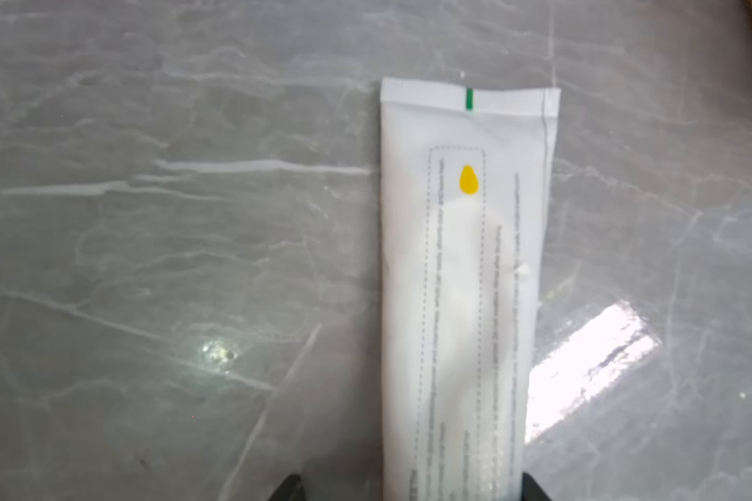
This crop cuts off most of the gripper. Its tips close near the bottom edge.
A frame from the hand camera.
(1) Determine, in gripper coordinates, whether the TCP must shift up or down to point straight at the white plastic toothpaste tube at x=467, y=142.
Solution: up
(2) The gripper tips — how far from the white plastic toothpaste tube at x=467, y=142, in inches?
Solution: 3.5 inches
